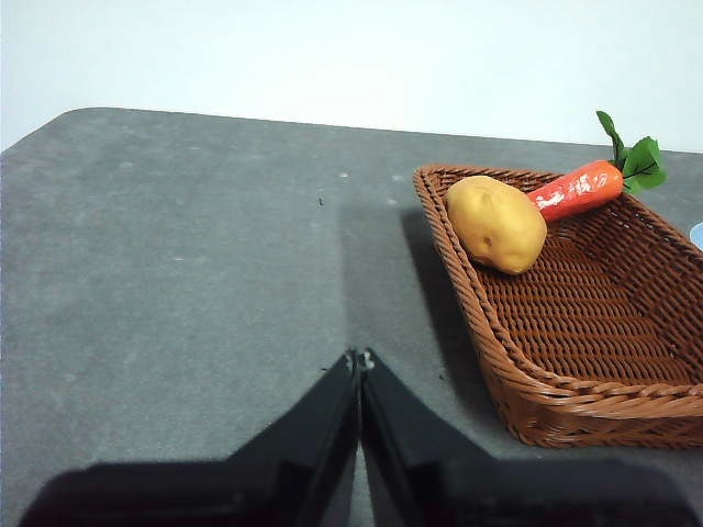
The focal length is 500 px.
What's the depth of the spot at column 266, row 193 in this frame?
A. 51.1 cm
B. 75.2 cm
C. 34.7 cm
A.
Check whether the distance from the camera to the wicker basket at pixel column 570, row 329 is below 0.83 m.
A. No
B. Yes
B.
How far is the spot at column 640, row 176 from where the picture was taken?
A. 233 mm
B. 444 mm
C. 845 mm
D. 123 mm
B.
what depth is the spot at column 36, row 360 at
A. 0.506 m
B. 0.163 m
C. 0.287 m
C.
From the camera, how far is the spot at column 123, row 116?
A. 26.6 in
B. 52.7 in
A.
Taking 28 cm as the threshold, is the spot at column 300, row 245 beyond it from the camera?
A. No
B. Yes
B.
